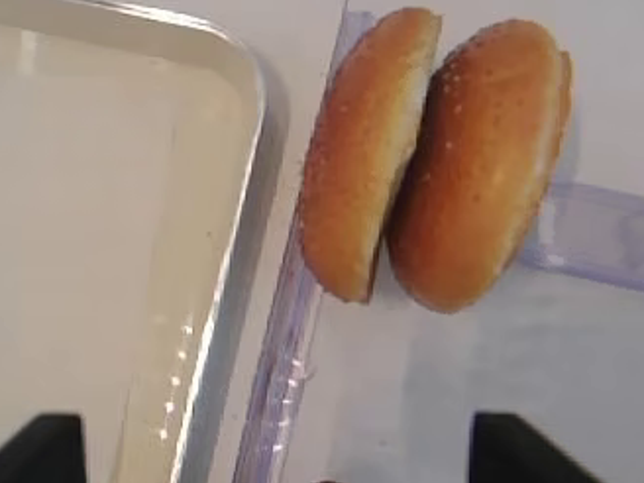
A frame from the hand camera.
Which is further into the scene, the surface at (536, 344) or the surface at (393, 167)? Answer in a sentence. Of the surface at (536, 344) and the surface at (393, 167), the camera is farther from the surface at (536, 344).
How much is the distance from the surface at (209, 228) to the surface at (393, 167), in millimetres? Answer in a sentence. The distance from the surface at (209, 228) to the surface at (393, 167) is 119 mm.
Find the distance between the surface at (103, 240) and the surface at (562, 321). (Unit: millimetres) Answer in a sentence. Taking depth into account, the surface at (103, 240) and the surface at (562, 321) are 173 mm apart.
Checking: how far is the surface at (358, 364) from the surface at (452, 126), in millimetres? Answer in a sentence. Taking depth into account, the surface at (358, 364) and the surface at (452, 126) are 112 mm apart.
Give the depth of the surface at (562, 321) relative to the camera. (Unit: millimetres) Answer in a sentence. Looking through the camera, the surface at (562, 321) is about 355 mm away.
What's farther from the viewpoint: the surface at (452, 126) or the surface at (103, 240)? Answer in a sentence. Seen from the camera, of the surface at (452, 126) and the surface at (103, 240) the further one is the surface at (103, 240).
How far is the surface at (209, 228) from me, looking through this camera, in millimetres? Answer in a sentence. The estimated depth of the surface at (209, 228) from the camera is 360 mm.
